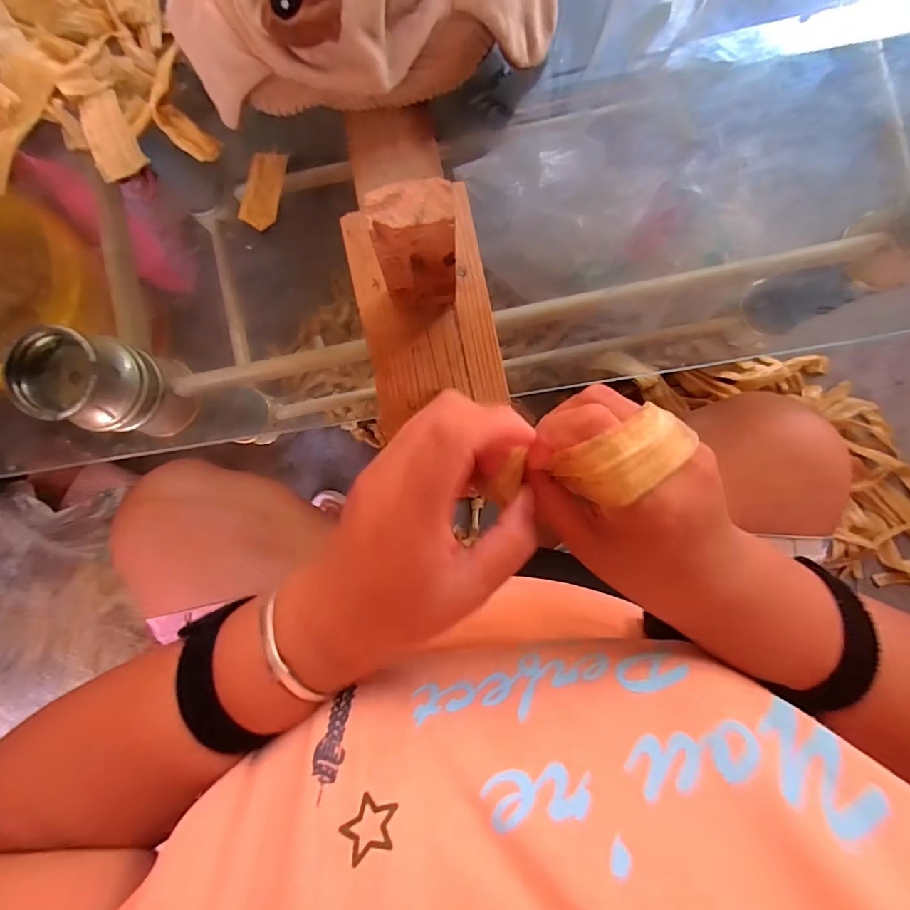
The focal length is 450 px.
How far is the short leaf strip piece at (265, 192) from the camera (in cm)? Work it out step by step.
Endpoints: (272, 152), (255, 230)
Actual span ≈ 6.0 cm
Apparent span = sqrt((272 - 255)^2 + (230 - 152)^2) = 80 px
Distance from the camera = focal length * actual span / apparent span = 450 * 6.0 / 80 = 33.8 cm
